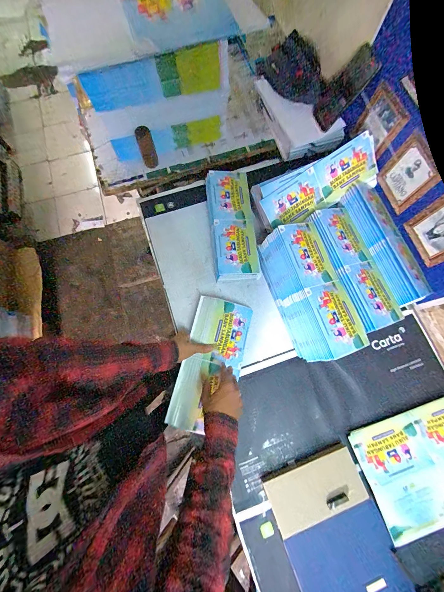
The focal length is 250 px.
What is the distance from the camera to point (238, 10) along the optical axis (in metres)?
1.14

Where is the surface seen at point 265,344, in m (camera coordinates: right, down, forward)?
(0.114, 0.127, 0.658)

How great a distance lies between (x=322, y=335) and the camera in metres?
0.53

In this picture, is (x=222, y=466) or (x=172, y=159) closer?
(x=222, y=466)

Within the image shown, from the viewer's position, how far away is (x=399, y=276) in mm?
602

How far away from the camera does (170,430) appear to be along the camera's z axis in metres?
0.56

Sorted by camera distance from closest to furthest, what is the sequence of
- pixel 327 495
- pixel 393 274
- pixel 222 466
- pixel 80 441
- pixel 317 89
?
pixel 80 441 → pixel 222 466 → pixel 327 495 → pixel 393 274 → pixel 317 89

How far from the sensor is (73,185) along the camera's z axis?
5.717 ft

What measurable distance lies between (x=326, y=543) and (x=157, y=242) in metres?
0.91

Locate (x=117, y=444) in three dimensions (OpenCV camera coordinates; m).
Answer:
(-0.168, 0.238, 0.405)

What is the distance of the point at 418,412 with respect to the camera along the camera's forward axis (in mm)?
599

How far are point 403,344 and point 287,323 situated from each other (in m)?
0.31

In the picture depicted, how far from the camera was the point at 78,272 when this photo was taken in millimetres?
1643

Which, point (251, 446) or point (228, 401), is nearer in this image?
point (228, 401)

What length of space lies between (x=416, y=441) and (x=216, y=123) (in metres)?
0.97

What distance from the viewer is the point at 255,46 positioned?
0.90 metres

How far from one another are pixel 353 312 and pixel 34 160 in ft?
7.77

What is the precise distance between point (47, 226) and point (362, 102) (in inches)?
72.80

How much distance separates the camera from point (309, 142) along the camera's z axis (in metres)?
0.72

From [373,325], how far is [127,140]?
0.79 metres

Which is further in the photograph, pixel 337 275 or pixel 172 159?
pixel 172 159

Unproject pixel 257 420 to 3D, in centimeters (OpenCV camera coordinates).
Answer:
(8.8, 30.3, 61.5)

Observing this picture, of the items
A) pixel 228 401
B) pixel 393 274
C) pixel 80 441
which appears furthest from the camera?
pixel 393 274
